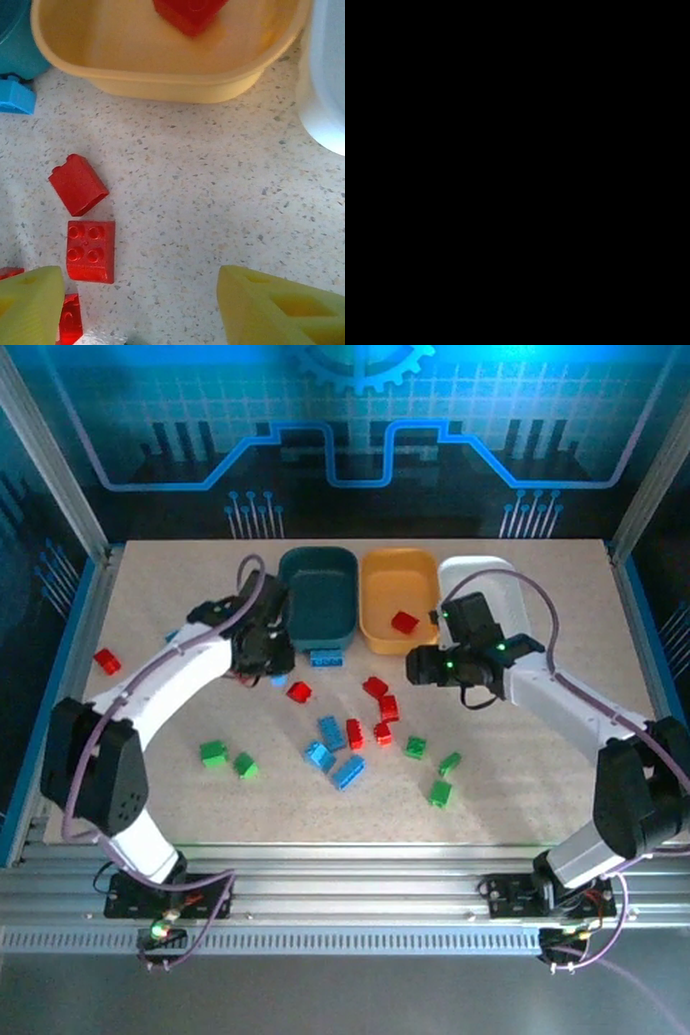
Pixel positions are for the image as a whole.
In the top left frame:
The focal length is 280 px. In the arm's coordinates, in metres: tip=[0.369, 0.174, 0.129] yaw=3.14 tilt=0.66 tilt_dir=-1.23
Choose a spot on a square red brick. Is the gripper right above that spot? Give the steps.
Square red brick: pixel (92, 250)
Where the gripper would land: (179, 246)
Offset right in the image: about -0.059 m
Offset up in the image: about -0.001 m
Image right, in the arm's axes = (cos(yaw), sin(yaw)) = (cos(3.14), sin(3.14)) = (-1.000, 0.002)
Image up, in the arm's axes = (-sin(yaw), cos(yaw)) = (-0.002, -1.000)
Move = offset right * image right + offset up * image up = -0.059 * (-1.000, 0.002) + (-0.001) * (-0.002, -1.000) = (0.059, 0.001) m
Goal = tip + move = (0.369, 0.174) + (0.059, 0.001) = (0.428, 0.175) m
Length of the move = sqrt(0.059^2 + 0.001^2) = 0.059 m
Lined up (within 0.02 m)? 0.059 >= 0.02, so no
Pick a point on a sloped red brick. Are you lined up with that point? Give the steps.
Sloped red brick: pixel (78, 184)
Where the gripper would land: (179, 246)
Offset right in the image: about -0.074 m
Offset up in the image: about 0.047 m
Image right, in the arm's axes = (cos(yaw), sin(yaw)) = (cos(3.14), sin(3.14)) = (-1.000, 0.002)
Image up, in the arm's axes = (-sin(yaw), cos(yaw)) = (-0.002, -1.000)
Move = offset right * image right + offset up * image up = -0.074 * (-1.000, 0.002) + 0.047 * (-0.002, -1.000) = (0.074, -0.047) m
Goal = tip + move = (0.369, 0.174) + (0.074, -0.047) = (0.443, 0.127) m
Length of the move = sqrt(0.074^2 + (-0.047)^2) = 0.088 m
Lined up (within 0.02 m)? 0.088 >= 0.02, so no
